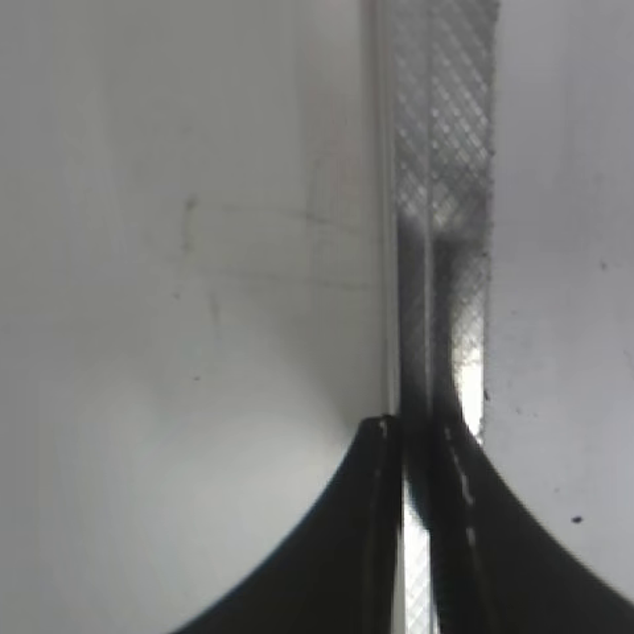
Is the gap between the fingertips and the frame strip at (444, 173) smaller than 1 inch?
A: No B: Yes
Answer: A: No
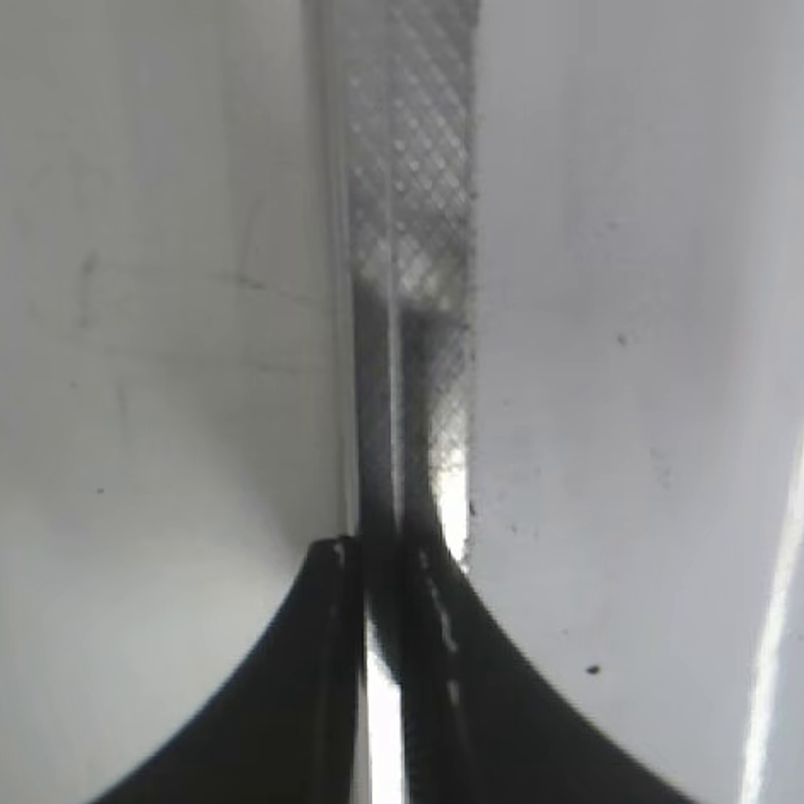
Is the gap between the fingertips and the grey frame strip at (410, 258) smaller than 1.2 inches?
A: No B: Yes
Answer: A: No
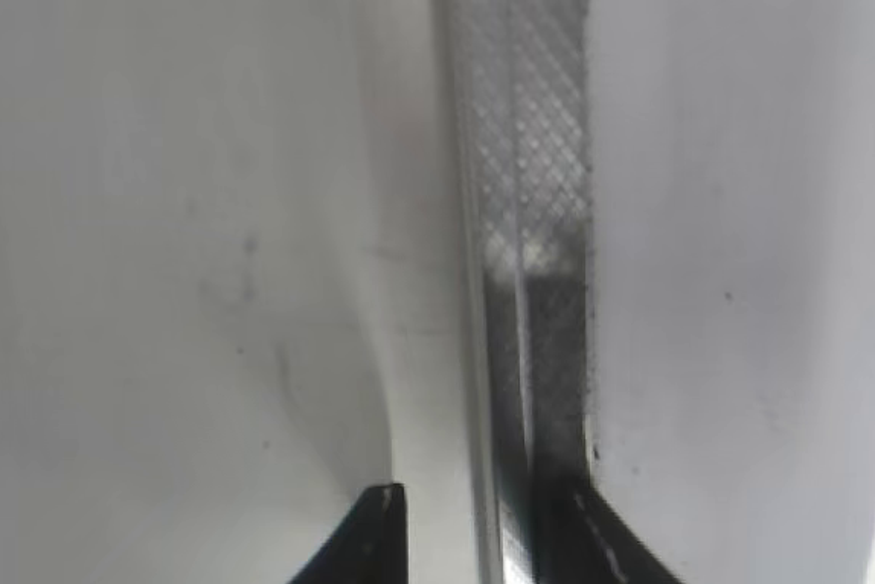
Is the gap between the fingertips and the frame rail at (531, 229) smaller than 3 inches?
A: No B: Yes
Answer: B: Yes
